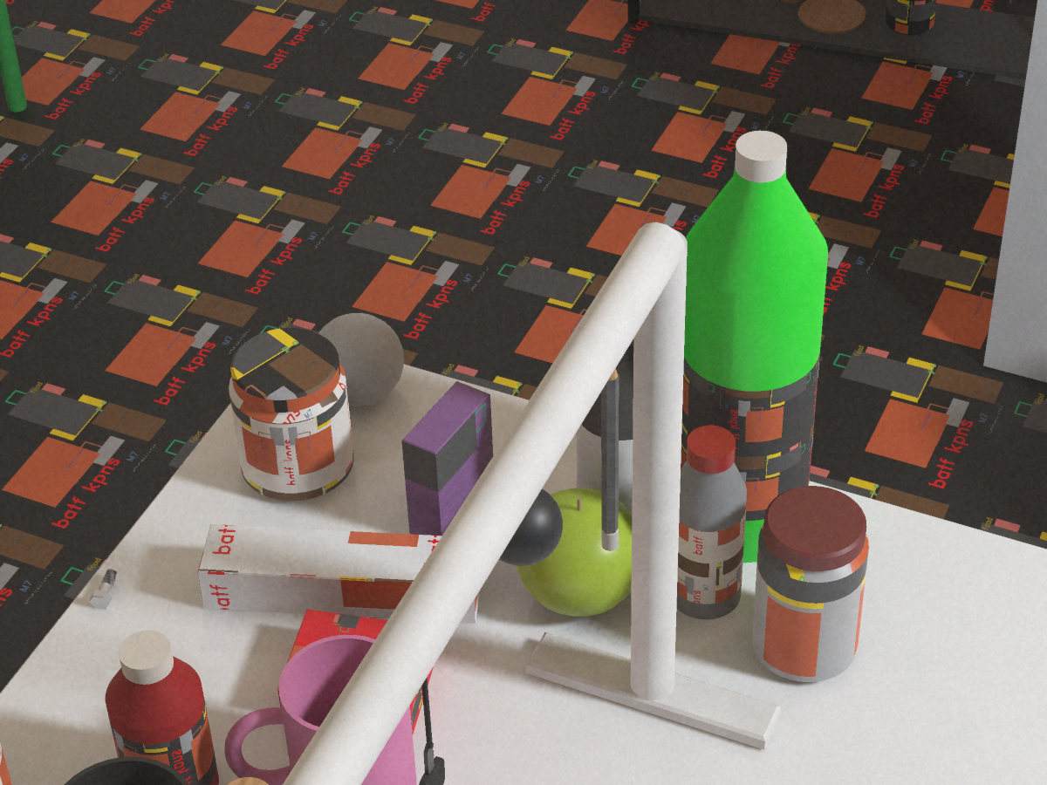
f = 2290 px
The distance between the camera and the bolt at (x=104, y=590) comes out to 1.50 metres.
A string stretched from the bolt at (x=104, y=590) to the bottle at (x=710, y=526) would measure 0.40 metres.
The photo places the jar at (x=290, y=414) at a depth of 1.52 metres.
The distance between the camera and the bottle at (x=710, y=526) comes out to 1.43 metres.
Relative to the camera, the ball at (x=366, y=356) sits at a depth of 1.60 metres.
In the depth comparison of point (x=233, y=194) and point (x=662, y=565), the closer one is point (x=662, y=565).
From the lens, point (x=730, y=494) is about 1.42 metres away.
